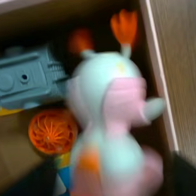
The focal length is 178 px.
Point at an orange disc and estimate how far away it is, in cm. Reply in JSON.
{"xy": [53, 130], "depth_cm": 18.1}
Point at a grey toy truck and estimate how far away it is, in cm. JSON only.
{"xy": [6, 81], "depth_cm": 12.6}
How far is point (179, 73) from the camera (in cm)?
20.2
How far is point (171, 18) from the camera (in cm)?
19.0
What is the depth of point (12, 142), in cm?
21.2
